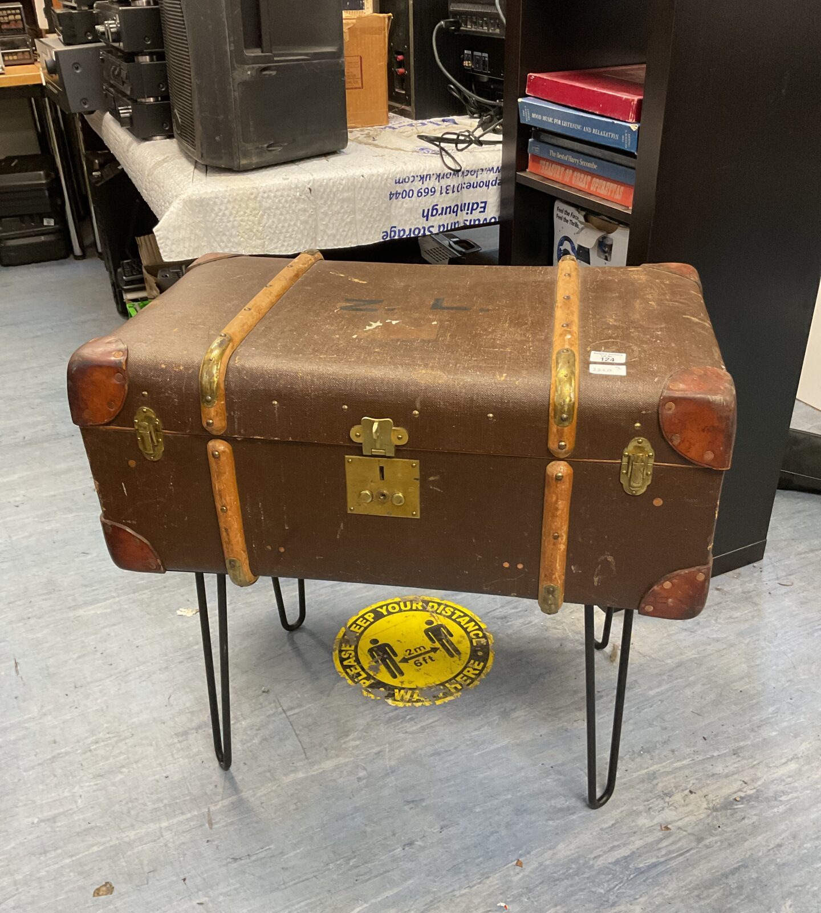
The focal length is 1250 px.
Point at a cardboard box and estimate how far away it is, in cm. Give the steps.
Pixel: (366, 69)
Opposite edges: (366, 16), (367, 126)
Apparent size = sqrt((367 - 366)^2 + (126 - 16)^2) = 110 px
Physical size: about 30.2 cm
Distance from the camera = focal length * physical size / apparent size = 1250 * 30.2 / 110 = 343.2 cm
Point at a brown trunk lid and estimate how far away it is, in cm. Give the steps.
Pixel: (422, 352)
Opposite edges: (130, 352), (719, 357)
Apparent size = sqrt((719 - 130)^2 + (357 - 352)^2) = 589 px
Physical size: about 90.4 cm
Distance from the camera = focal length * physical size / apparent size = 1250 * 90.4 / 589 = 191.9 cm
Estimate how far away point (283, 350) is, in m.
1.929
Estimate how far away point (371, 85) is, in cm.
346.0
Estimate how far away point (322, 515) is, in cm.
198.5
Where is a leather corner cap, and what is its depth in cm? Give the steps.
Pixel: (700, 415)
Opposite edges: (691, 368), (711, 468)
Apparent size = sqrt((711 - 691)^2 + (468 - 368)^2) = 102 px
Physical size: about 14.7 cm
Distance from the camera = focal length * physical size / apparent size = 1250 * 14.7 / 102 = 180.1 cm
